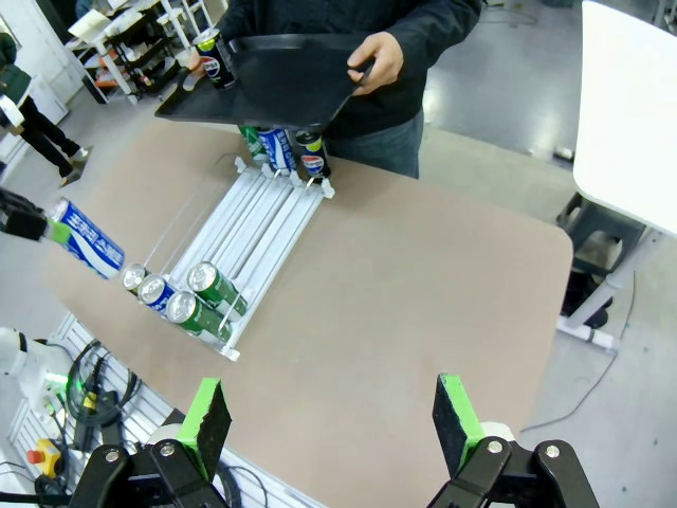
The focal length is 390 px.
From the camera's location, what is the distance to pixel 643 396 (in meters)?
1.049

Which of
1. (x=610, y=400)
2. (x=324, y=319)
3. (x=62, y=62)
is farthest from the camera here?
(x=62, y=62)

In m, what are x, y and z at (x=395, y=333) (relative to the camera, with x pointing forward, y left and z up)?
(0.608, -0.100, -0.108)

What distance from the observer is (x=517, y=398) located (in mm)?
493

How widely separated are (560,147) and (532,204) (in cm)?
40.7

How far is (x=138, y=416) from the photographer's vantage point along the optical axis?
0.668 m

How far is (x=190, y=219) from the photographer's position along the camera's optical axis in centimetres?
80.6

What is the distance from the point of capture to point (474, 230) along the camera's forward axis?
63.5 cm

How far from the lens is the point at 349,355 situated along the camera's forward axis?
61.8 cm

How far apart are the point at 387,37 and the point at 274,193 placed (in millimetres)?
404

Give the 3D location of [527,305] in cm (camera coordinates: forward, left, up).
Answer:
(54.6, -30.2, -6.1)

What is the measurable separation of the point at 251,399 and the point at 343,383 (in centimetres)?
17.4

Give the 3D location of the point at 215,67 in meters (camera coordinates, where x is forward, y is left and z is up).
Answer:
(0.571, 0.198, 0.335)

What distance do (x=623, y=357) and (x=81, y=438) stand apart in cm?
170.3

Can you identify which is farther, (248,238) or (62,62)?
(62,62)

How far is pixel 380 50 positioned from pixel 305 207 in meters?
0.360

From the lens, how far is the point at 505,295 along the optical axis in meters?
0.566

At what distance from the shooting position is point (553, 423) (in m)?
1.144

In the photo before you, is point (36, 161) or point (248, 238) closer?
point (248, 238)

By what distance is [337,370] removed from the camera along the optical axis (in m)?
0.613

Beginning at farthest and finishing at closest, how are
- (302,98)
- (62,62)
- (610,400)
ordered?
1. (62,62)
2. (610,400)
3. (302,98)

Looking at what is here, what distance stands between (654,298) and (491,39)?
1942 mm

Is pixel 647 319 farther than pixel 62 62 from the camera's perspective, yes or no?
No
